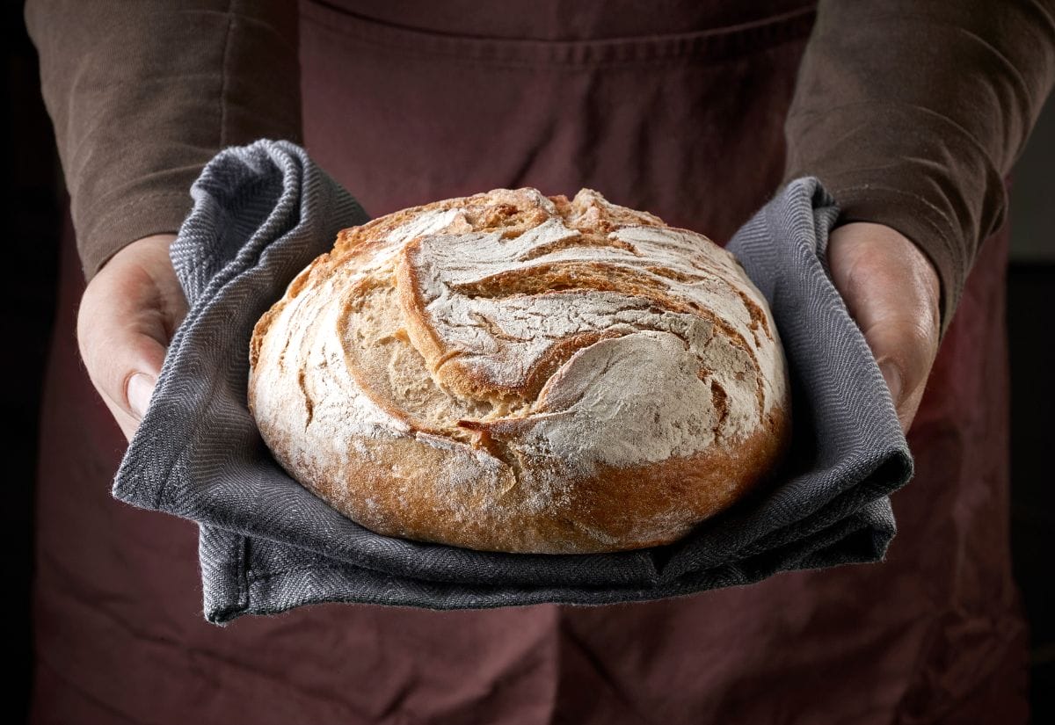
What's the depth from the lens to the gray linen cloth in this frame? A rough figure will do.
Approximately 27 in.
